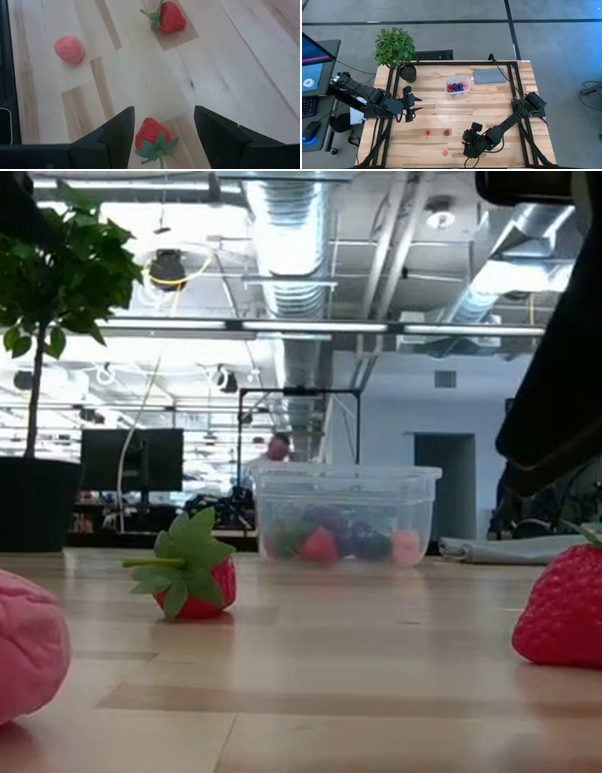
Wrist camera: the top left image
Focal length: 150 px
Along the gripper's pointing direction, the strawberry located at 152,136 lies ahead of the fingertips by 0.007 meters.
